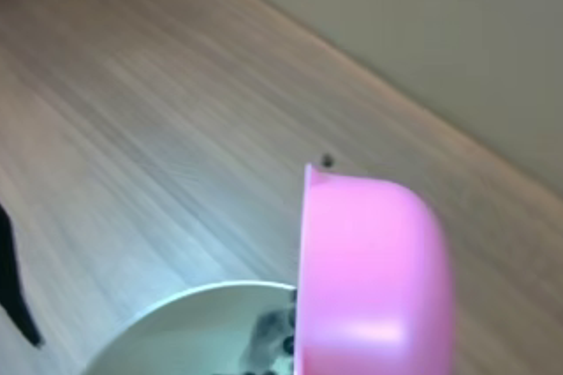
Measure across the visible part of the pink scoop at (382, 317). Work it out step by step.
Actual size ≈ 3.6 cm
Opposite edges: (298, 313), (453, 321)
Apparent size = sqrt((453 - 298)^2 + (321 - 313)^2) = 155 px
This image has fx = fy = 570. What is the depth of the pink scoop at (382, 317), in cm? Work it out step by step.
Distance from the camera = focal length * actual size / apparent size = 570 * 3.6 / 155 = 13.2 cm
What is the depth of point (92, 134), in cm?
53.4
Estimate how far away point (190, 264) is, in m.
0.44
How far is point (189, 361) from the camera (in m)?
0.33
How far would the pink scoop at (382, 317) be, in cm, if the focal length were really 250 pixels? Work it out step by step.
Distance from the camera = focal length * actual size / apparent size = 250 * 3.6 / 155 = 5.8 cm
